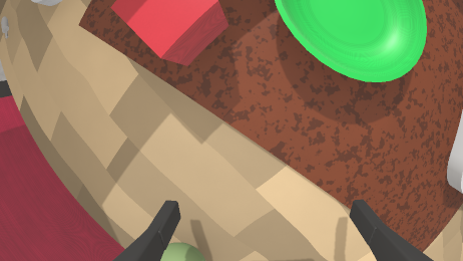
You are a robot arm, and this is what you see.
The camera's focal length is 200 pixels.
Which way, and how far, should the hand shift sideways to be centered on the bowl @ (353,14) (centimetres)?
Looks like 5.1 centimeters to the right.

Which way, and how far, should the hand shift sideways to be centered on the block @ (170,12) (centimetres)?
Looks like 4.2 centimeters to the left.

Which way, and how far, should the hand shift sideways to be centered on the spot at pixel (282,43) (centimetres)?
Looks like 0.8 centimeters to the right.

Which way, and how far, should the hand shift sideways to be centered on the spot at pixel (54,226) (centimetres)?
Looks like 39.6 centimeters to the left.

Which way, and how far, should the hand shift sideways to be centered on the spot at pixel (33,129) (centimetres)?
Looks like 23.1 centimeters to the left.

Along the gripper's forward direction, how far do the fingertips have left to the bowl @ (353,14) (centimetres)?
It's 1.8 centimeters.

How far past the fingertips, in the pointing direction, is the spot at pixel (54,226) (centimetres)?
9.2 centimeters in the pointing direction.

